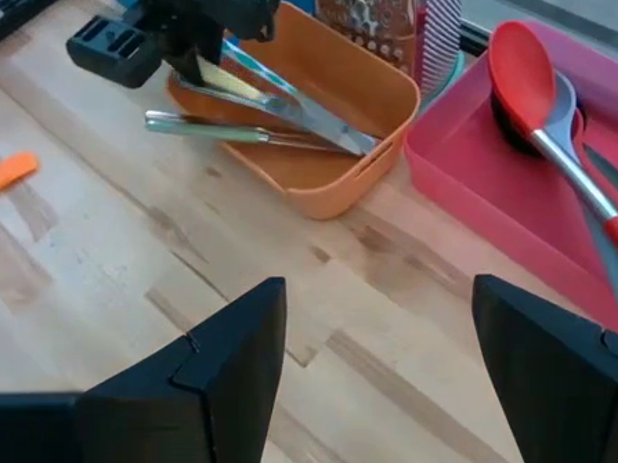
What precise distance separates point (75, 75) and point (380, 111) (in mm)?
371

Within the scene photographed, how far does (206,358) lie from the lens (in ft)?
0.224

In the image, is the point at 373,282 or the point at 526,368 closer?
the point at 526,368

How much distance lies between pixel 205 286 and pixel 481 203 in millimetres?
246

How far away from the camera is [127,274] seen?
0.427 metres

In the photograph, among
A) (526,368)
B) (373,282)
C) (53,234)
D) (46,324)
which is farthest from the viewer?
(53,234)

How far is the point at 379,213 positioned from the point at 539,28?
225 mm

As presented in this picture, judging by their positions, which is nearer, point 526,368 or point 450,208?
point 526,368

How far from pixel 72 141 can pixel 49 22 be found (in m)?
0.207

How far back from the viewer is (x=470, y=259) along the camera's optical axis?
1.248 feet

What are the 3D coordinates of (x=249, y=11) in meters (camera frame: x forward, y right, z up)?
(0.295, -0.038, 0.144)

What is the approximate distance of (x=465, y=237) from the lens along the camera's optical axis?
389mm

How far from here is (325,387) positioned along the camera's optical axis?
0.358 metres

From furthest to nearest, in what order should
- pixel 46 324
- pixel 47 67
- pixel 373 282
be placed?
pixel 47 67
pixel 46 324
pixel 373 282

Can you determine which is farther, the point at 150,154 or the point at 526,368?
the point at 150,154

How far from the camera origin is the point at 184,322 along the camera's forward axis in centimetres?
39.9

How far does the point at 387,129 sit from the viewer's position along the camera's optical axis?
16.89 inches

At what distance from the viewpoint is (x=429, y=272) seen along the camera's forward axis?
38.1cm

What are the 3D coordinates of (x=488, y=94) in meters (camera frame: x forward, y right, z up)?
(0.430, 0.179, 0.136)

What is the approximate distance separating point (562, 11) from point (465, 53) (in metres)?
1.466

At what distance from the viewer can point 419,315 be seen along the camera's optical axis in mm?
369

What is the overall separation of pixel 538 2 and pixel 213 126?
1.703 metres

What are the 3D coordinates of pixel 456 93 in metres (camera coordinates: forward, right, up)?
(0.390, 0.133, 0.124)
